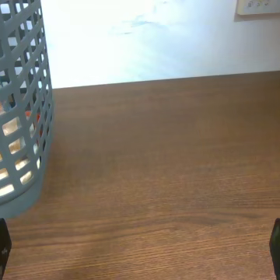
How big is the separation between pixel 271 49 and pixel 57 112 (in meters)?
0.54

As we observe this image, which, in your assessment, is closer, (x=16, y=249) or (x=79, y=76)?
(x=16, y=249)

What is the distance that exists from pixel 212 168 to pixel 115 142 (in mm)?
160

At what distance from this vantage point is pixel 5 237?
0.302ft

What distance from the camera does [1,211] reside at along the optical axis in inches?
11.41

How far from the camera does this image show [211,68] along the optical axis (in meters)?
0.63

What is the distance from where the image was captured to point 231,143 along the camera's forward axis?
0.41 meters

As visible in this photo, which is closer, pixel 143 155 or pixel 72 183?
pixel 72 183

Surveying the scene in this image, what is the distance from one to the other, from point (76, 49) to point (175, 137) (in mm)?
311

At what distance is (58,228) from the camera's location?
287 mm

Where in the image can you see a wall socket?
[269,7]

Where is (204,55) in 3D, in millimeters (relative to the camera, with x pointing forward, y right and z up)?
(612, 157, 206)

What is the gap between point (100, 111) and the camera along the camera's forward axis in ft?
1.67

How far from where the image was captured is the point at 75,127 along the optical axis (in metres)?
0.46

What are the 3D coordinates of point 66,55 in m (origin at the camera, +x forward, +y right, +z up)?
(0.565, -0.165, 0.189)

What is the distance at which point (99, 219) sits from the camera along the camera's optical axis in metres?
0.30

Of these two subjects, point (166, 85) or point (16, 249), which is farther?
point (166, 85)

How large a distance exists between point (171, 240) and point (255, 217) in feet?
0.34
